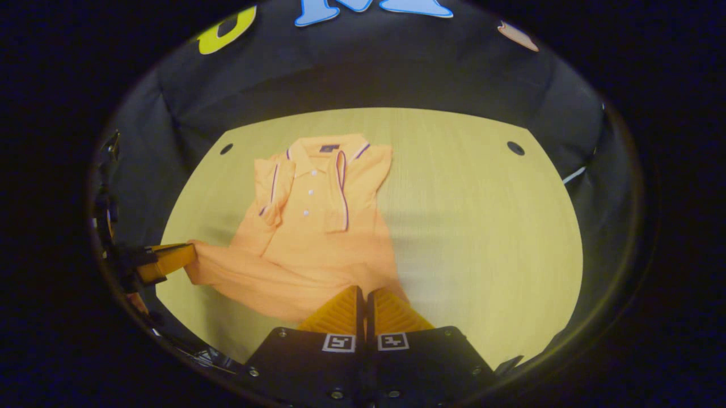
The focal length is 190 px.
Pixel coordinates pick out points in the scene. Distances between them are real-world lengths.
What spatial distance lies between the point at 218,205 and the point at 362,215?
1.151ft

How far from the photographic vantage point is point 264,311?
189mm

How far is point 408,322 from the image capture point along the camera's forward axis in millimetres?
86

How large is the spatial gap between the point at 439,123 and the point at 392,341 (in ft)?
1.65

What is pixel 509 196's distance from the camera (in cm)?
26.2

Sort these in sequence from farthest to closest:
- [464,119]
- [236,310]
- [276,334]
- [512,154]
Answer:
[464,119]
[512,154]
[236,310]
[276,334]

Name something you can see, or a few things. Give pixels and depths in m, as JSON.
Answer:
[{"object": "table", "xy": [482, 226], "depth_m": 0.243}]

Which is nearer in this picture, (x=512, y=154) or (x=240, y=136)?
(x=512, y=154)

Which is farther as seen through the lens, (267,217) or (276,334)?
(267,217)

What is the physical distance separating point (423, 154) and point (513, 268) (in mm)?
296

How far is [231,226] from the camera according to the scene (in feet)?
0.96

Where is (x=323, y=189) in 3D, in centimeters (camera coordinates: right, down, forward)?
(-7.0, -3.8, 31.0)

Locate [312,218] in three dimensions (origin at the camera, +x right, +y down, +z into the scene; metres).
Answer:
(-0.082, 0.018, 0.281)

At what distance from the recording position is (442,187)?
11.52 inches

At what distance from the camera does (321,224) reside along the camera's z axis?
27.2 centimetres

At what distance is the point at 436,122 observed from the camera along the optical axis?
0.41m

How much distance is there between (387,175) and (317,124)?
0.980ft

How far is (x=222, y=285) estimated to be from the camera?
0.661 feet
